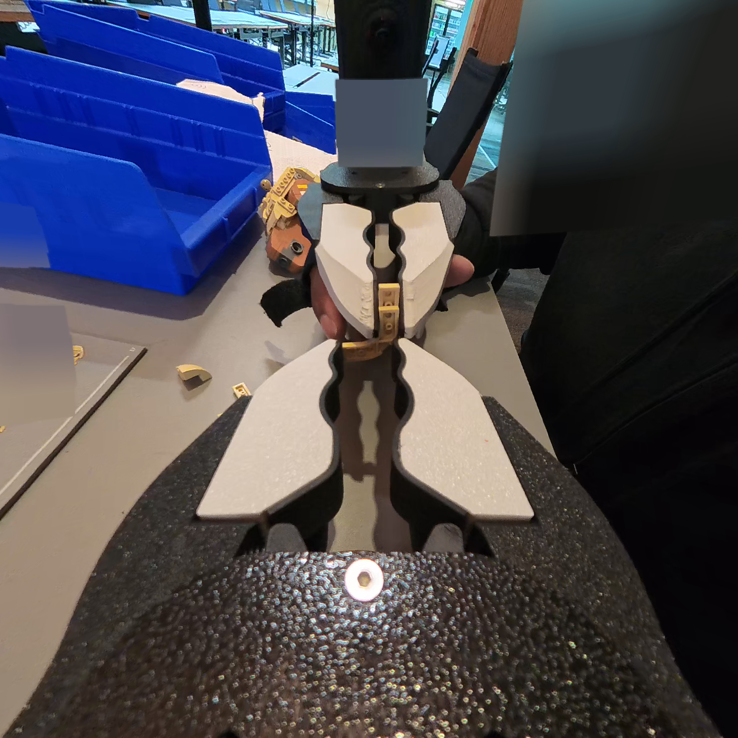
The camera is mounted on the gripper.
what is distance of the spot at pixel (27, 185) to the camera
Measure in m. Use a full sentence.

The range from the camera to the spot at pixel (27, 185) is 0.195 m.

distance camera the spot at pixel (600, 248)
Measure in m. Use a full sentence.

Seen from the camera, the spot at pixel (600, 248) lies at a depth of 0.234 m.

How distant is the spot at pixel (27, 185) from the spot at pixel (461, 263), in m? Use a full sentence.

The real-world distance between the spot at pixel (461, 263) and the spot at pixel (27, 185) is approximately 0.276 m.

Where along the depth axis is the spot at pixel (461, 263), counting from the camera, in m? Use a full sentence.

The depth at the spot at pixel (461, 263) is 0.189 m.

